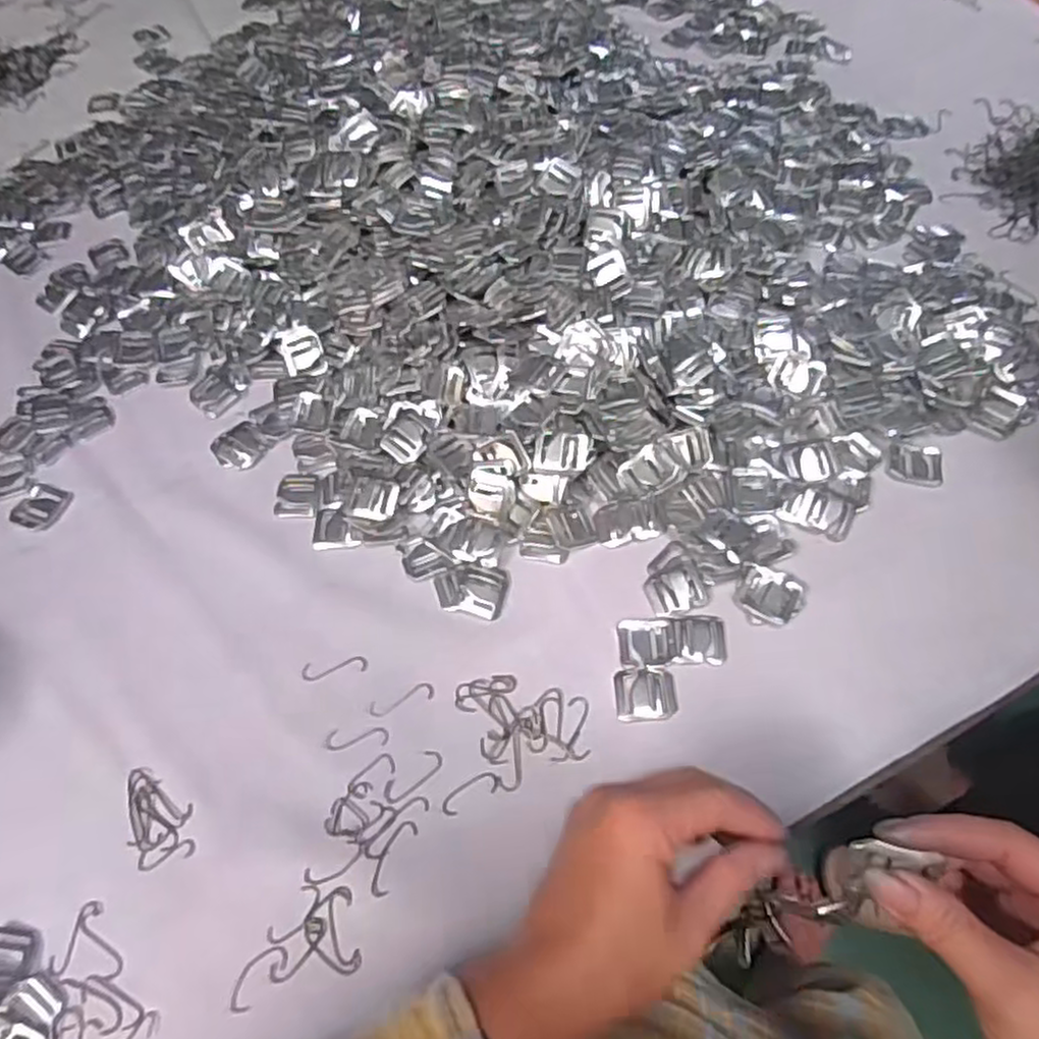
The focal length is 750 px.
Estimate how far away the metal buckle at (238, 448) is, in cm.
54.8
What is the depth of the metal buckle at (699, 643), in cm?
46.0
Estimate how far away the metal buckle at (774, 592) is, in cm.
46.7
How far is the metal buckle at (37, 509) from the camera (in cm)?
53.0
